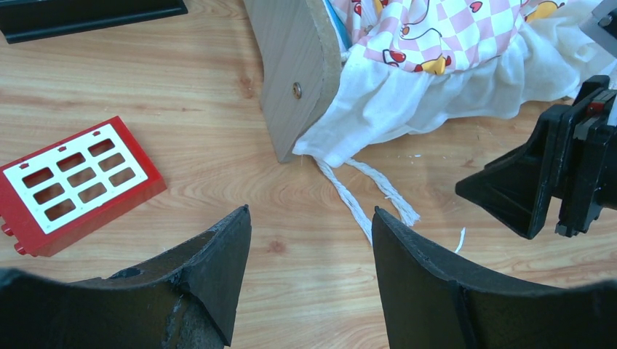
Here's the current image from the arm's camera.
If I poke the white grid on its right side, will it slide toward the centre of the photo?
no
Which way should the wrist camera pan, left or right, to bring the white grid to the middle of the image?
left
